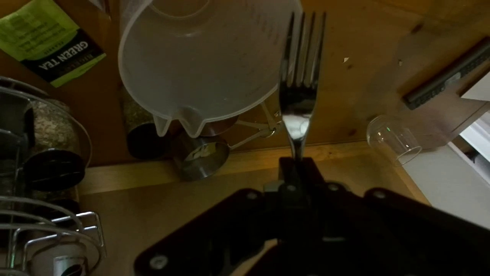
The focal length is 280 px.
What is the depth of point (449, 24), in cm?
48.6
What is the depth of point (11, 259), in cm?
23.9
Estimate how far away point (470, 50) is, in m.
0.570
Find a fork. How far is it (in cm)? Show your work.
Position in the image: (296, 93)
Edge pixels: (279, 82), (317, 87)
Size in pixels = sqrt((317 - 279)^2 + (87 - 82)^2) = 38 px
Physical size ≈ 2.0 cm
Distance = focal length * physical size / size in pixels = 280 * 2.0 / 38 = 14.7 cm
